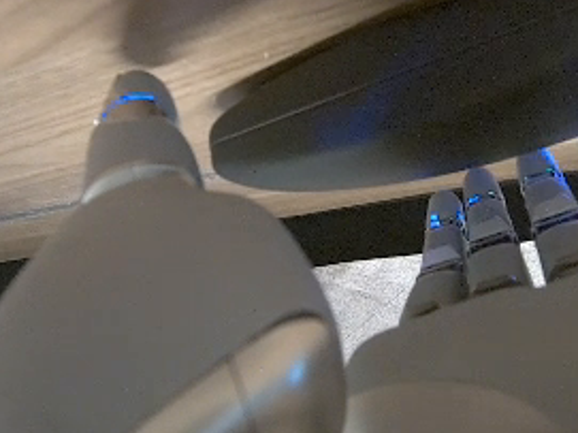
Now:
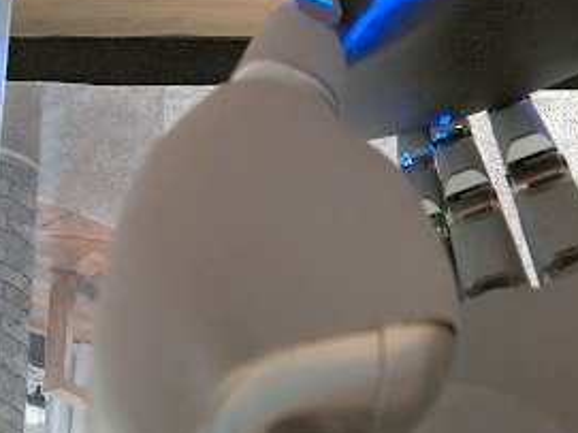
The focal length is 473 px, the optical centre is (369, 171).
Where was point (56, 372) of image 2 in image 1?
out of view
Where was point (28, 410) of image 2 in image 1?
out of view
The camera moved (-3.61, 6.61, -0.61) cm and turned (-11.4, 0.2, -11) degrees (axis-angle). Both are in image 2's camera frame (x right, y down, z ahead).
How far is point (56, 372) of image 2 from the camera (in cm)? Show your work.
Match in image 1: out of view, so can't triangulate
Estimated depth: about 67.4 cm
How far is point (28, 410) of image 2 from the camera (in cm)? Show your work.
Match in image 1: out of view, so can't triangulate
Estimated depth: about 69.5 cm
